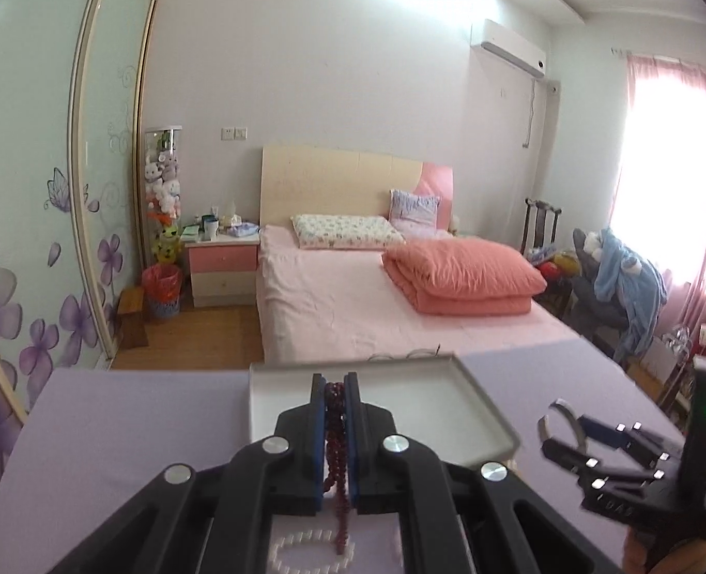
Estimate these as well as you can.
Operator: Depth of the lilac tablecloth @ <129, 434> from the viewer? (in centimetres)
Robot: About 29.2 cm
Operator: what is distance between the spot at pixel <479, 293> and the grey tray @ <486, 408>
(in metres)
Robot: About 0.967 m
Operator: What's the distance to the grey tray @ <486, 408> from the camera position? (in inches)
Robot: About 16.1 in
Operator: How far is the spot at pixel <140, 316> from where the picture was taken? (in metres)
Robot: About 1.411 m
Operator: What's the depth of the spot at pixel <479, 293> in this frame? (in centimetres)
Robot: About 129.8 cm
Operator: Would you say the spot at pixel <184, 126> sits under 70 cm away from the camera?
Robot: No
